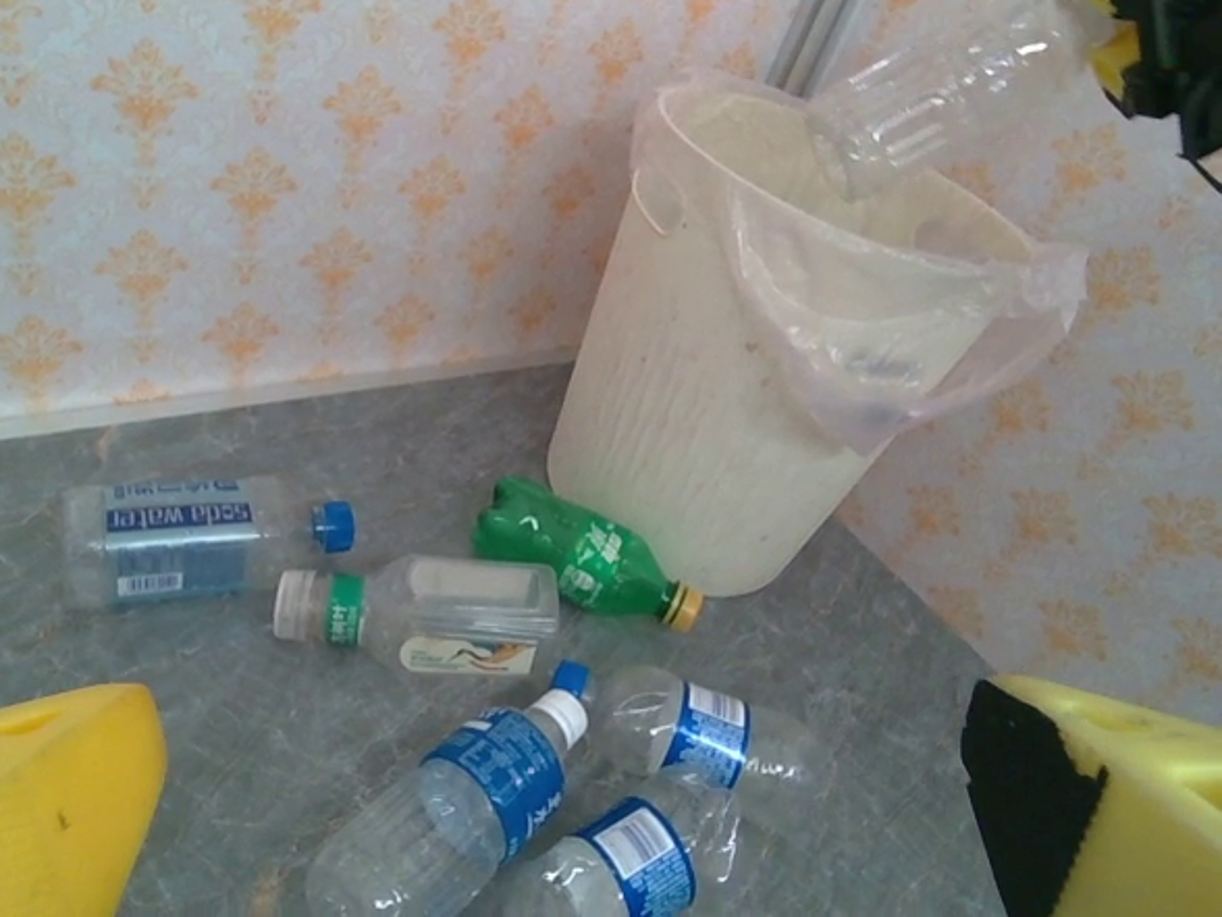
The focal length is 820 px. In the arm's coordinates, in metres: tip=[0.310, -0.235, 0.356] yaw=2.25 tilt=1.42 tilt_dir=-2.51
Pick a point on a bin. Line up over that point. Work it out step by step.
Bin: at (693, 418)
Where the gripper would land: below the picture
Gap right in the picture ~ 0.150 m
Gap up in the picture ~ 0.371 m
Picture right, in the arm's axes = (cos(yaw), sin(yaw)) = (cos(2.25), sin(2.25)) = (-0.628, 0.778)
Picture up, in the arm's axes = (-sin(yaw), cos(yaw)) = (-0.778, -0.628)
Move = gap right * picture right + gap up * picture up = 0.150 * (-0.628, 0.778) + 0.371 * (-0.778, -0.628) = (-0.383, -0.116) m
New position = tip + move = (0.310, -0.235) + (-0.383, -0.116) = (-0.073, -0.351) m
Length of the move = sqrt((-0.383)**2 + (-0.116)**2) = 0.400 m
Lined up before moving (within 0.02 m)? 0.400 >= 0.02, so no
